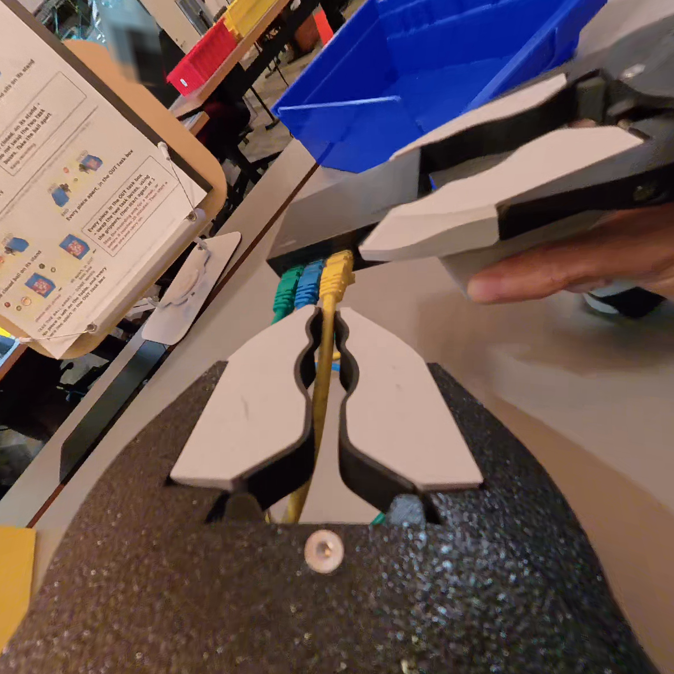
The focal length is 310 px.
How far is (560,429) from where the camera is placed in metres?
0.174

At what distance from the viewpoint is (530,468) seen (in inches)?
2.63

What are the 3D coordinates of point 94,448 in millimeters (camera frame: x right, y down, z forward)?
(-377, 172, 472)

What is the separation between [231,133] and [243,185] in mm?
553

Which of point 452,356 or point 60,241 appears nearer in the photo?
point 452,356

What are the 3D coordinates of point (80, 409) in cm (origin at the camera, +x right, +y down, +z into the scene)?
(-47.2, 13.2, 56.0)

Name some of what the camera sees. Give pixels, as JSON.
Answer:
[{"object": "yellow cord", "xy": [323, 387]}]

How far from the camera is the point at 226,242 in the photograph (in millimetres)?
548

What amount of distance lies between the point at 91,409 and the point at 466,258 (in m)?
0.645

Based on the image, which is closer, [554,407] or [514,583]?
[514,583]

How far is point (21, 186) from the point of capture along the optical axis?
35.3 centimetres

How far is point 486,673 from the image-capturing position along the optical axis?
39 mm

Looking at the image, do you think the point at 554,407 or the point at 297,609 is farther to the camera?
the point at 554,407

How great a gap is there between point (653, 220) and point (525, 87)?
87 millimetres

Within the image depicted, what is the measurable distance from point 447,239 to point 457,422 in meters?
0.072

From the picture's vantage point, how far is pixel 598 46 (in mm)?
296

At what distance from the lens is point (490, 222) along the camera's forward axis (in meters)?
0.109

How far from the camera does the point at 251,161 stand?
3029 millimetres
